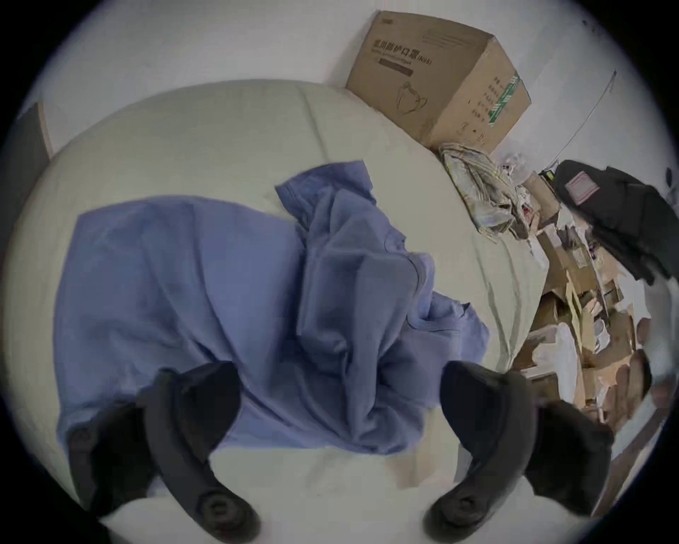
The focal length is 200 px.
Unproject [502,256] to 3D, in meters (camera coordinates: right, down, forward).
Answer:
(0.367, -0.038, 0.358)

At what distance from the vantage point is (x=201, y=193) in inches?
7.68

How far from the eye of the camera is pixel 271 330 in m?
0.153

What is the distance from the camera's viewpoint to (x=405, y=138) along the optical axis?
0.505 m

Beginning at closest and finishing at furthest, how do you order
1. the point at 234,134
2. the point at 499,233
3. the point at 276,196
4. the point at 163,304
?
the point at 163,304 → the point at 276,196 → the point at 234,134 → the point at 499,233

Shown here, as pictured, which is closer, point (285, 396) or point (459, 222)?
point (285, 396)

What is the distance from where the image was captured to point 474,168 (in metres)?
0.454

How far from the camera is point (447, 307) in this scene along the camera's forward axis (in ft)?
0.573

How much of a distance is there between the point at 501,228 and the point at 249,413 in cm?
58.2

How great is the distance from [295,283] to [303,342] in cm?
5.2

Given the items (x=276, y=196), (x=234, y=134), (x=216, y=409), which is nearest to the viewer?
(x=216, y=409)

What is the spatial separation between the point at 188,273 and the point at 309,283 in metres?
0.109

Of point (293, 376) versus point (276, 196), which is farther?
point (276, 196)

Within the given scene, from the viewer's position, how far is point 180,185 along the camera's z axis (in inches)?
7.53

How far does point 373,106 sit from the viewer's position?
2.100 feet

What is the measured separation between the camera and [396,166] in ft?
1.209

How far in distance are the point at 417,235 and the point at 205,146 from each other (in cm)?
36.7

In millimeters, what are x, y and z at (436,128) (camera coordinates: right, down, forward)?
(310, -464, 489)

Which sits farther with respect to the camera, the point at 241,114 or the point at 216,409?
the point at 241,114

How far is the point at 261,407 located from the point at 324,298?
102 millimetres

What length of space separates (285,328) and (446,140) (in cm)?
77.2

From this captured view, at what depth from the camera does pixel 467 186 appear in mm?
439

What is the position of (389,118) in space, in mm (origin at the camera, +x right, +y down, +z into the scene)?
(190, -588, 602)
